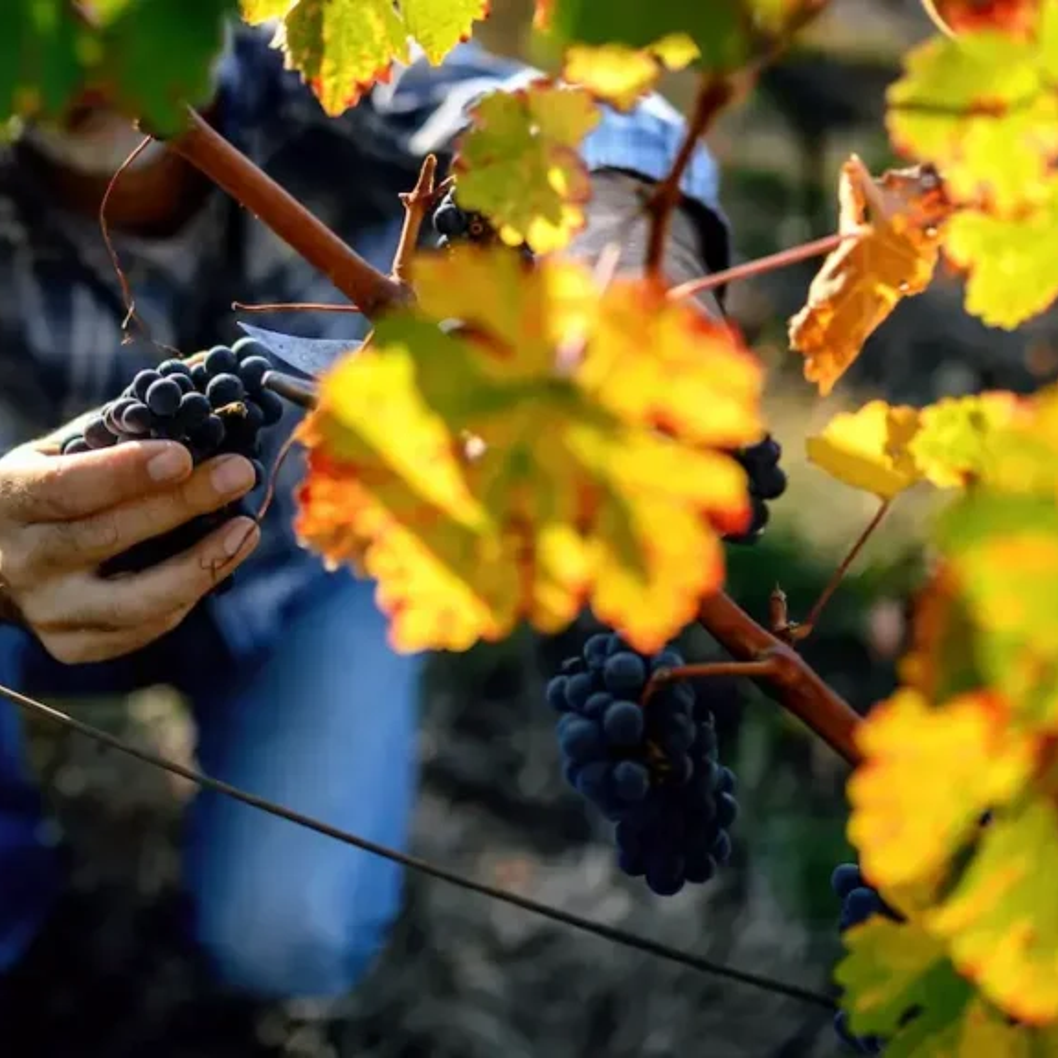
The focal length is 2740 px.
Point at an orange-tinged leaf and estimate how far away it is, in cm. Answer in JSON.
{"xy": [531, 454], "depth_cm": 91.4}
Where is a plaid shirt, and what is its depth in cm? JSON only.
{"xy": [56, 302], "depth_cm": 181.3}
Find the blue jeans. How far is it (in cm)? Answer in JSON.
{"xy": [230, 851], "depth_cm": 193.1}
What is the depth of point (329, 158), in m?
1.80
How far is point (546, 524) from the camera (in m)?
0.92
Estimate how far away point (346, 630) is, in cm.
191.5
